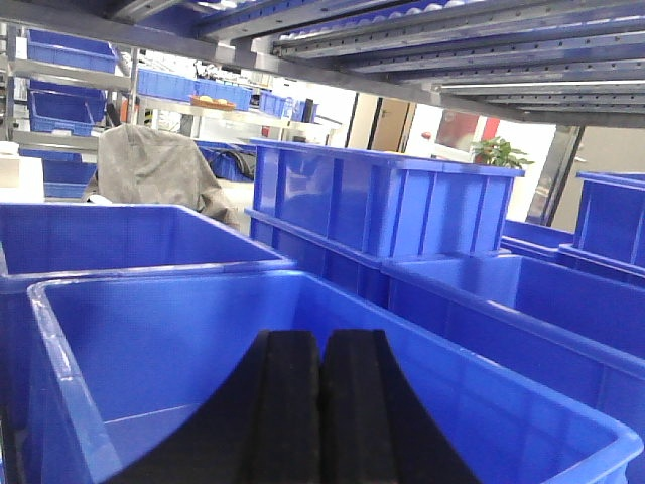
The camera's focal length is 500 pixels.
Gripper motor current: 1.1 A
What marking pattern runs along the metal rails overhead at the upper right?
The rails have a row of small holes or dots along their length.
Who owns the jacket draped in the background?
The photo can't tell me that.
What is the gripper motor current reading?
1.1 A
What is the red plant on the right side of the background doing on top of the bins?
The plant is green, not red, and it appears above the stacked bins.
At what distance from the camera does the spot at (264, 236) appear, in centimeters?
About 102.7 cm.
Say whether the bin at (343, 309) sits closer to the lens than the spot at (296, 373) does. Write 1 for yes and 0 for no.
0
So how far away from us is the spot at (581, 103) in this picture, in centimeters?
About 120.2 cm.
